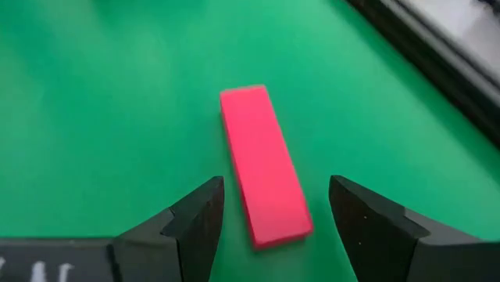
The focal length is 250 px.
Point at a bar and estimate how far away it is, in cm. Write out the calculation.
Pixel: (264, 163)
Endpoints: (247, 87), (284, 243)
Span in the image = sqrt((284 - 247)^2 + (243 - 87)^2) = 160 px
Real span: about 7.9 cm
Depth = focal length * real span / span in the image = 250 * 7.9 / 160 = 12.3 cm
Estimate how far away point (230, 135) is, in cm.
12.2
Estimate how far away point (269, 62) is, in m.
0.17
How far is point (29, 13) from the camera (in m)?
0.18
